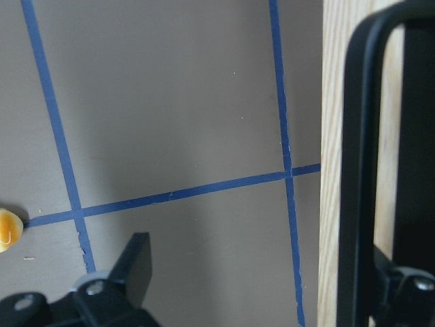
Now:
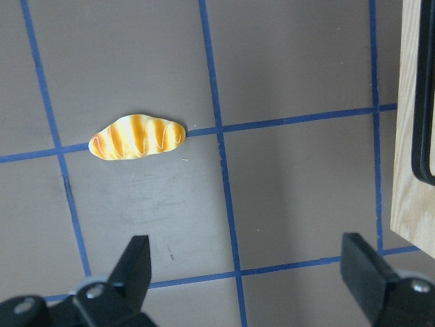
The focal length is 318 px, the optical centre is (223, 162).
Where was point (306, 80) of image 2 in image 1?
[195, 142]
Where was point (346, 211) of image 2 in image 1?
[260, 300]
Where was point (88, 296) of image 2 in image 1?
on the gripper
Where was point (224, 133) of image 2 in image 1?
[85, 218]
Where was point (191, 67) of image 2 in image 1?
[24, 130]
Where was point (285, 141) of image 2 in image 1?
[173, 222]
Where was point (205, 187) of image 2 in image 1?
[63, 292]
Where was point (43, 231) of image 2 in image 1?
out of view
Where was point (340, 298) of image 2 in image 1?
out of view
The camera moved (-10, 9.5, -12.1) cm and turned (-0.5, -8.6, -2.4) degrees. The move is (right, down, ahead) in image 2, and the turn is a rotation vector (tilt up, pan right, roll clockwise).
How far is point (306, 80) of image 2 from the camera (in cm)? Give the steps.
Match in image 1: (195, 142)
Lens distortion: small
With the camera's turn undone = (195, 142) rotated by (0.5, 8.6, 2.4) degrees = (244, 139)
Disparity in x = 244 - 306 = -62 px
Pixels from centre = 244 - 223 = 21 px
Depth = (focal length · move right - pixels from centre · move ahead) / disparity = (318 · (-10) - 21 · (-12.1)) / (-62) = (-3180 - (-254.1)) / (-62) = -2925.9 / (-62) = 47.2 cm
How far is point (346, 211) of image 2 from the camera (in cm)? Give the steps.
Match in image 1: (260, 300)
Lens distortion: small
With the camera's turn undone = (260, 300) rotated by (0.5, 8.6, 2.4) degrees = (303, 303)
Disparity in y = 303 - 211 = 92 px
Pixels from centre = 303 - 162 = 141 px
Depth = (focal length · move down - pixels from centre · move ahead) / disparity = (318 · 9.5 - 141 · (-12.1)) / 92 = (3021 - (-1706.1)) / 92 = 4727.1 / 92 = 51.4 cm
